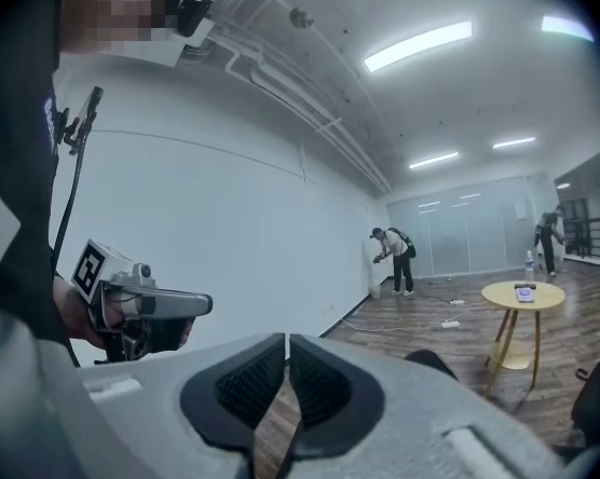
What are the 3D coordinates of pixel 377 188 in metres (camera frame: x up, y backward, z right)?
(1.537, -4.585, 2.292)

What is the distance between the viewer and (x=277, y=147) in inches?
69.95

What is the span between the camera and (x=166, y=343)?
15.1cm

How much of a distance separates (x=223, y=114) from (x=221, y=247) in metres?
1.302

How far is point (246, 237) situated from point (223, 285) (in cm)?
42.3

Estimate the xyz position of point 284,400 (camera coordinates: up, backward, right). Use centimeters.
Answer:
(-116.4, -86.0, -9.3)

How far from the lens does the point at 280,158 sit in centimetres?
177.2

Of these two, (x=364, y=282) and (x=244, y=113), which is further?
(x=364, y=282)

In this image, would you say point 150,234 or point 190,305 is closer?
point 190,305

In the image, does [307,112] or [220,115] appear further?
[307,112]

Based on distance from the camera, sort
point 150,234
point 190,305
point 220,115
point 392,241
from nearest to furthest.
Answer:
point 190,305, point 150,234, point 220,115, point 392,241

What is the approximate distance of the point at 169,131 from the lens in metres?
0.914

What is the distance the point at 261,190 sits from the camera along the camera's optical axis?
58.87 inches

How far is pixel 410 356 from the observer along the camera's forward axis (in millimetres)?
400

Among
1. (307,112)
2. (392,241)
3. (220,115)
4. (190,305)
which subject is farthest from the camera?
(392,241)

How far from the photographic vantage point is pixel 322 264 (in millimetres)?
1991

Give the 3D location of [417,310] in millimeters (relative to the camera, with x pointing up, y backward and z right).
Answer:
(-1017, -2040, 1768)

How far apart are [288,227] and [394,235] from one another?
227.5cm

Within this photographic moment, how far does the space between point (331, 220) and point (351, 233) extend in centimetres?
62.3

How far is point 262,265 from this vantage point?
135.5cm

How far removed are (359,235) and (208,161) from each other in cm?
272.6

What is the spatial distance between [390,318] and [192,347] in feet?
7.627

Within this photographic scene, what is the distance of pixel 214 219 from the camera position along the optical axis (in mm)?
1117
